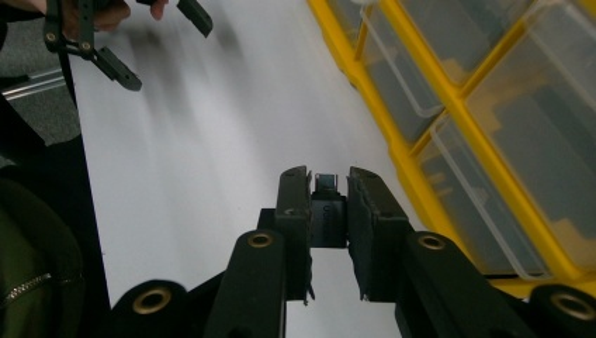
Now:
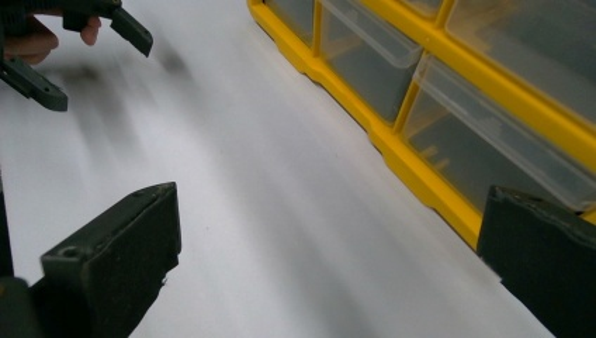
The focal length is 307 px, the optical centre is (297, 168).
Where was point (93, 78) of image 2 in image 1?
[156, 44]
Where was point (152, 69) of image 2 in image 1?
[208, 42]
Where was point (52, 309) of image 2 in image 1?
on the gripper
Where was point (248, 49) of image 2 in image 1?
[297, 33]
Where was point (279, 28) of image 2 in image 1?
[329, 21]
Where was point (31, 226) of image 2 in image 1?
[108, 176]
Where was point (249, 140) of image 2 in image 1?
[284, 131]
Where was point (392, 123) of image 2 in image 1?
[411, 145]
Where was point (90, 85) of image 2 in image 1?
[153, 51]
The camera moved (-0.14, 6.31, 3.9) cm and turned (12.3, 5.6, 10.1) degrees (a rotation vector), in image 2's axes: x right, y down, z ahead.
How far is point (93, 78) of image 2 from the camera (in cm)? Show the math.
Match in image 1: (156, 44)
Lens distortion: small
With the camera's turn undone = (156, 44) rotated by (-12.3, -5.6, -10.1) degrees = (112, 139)
Disparity in y = 139 - 78 = 61 px
Pixels from centre = 139 - 168 = -29 px
Depth = (focal length · move down - pixels from centre · move ahead) / disparity = (307 · 6.31 - (-29) · 3.9) / 61 = (1937.17 - (-113.1)) / 61 = 2050.27 / 61 = 33.6 cm
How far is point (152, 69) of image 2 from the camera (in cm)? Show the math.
Match in image 1: (208, 42)
Lens distortion: small
With the camera's turn undone = (208, 42) rotated by (-12.3, -5.6, -10.1) degrees = (166, 130)
Disparity in y = 130 - 69 = 61 px
Pixels from centre = 130 - 168 = -38 px
Depth = (focal length · move down - pixels from centre · move ahead) / disparity = (307 · 6.31 - (-38) · 3.9) / 61 = (1937.17 - (-148.2)) / 61 = 2085.37 / 61 = 34.2 cm
